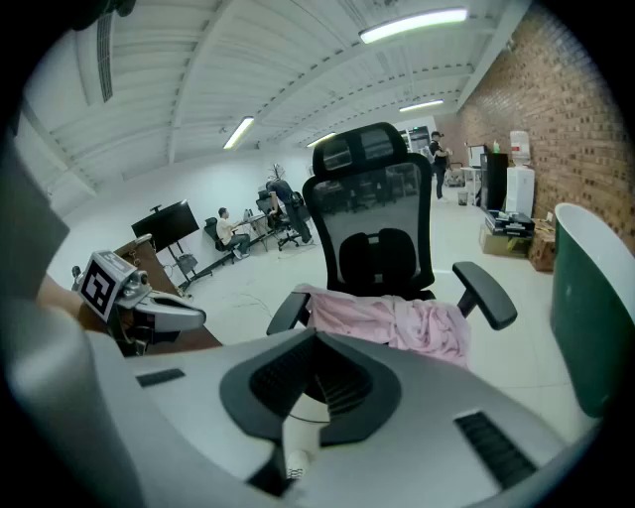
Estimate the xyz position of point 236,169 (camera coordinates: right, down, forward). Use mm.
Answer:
(-2240, -2334, 3561)

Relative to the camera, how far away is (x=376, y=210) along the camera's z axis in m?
0.556

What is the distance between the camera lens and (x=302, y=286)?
56.3 cm

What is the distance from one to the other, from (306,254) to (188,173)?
343.4 cm

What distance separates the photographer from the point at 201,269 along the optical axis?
309.7cm

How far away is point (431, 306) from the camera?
1.363ft

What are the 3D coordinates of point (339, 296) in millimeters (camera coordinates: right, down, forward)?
(83, 160, 542)

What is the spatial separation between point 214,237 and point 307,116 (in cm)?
391.4

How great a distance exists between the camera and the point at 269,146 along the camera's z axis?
4236 mm

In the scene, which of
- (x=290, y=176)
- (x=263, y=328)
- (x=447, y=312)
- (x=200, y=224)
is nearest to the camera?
(x=447, y=312)

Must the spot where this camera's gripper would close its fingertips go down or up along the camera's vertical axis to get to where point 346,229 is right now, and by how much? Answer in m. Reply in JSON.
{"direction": "up", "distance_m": 0.150}

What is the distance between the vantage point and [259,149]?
4.016 meters

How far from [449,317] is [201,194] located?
442.2cm

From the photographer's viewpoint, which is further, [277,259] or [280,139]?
[280,139]

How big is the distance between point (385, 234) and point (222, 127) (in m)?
3.282

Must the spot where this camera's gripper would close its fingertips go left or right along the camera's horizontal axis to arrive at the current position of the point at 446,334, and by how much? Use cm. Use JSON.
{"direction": "right", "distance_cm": 36.1}

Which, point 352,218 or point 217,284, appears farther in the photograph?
point 217,284

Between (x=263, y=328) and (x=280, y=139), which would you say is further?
(x=280, y=139)

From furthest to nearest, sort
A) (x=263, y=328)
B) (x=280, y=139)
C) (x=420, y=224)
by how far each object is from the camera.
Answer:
(x=280, y=139) > (x=263, y=328) > (x=420, y=224)

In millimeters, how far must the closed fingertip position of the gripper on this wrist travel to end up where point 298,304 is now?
403

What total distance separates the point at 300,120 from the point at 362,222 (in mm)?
4538

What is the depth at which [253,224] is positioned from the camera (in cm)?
409.3

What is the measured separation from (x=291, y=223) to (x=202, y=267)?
99.70 inches

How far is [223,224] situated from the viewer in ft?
9.733

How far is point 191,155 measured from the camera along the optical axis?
102.13 inches

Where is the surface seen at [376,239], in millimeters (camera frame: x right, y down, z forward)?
(237, -54, 577)

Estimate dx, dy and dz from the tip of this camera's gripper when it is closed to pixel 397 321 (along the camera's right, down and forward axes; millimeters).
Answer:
(279, 181, 342)
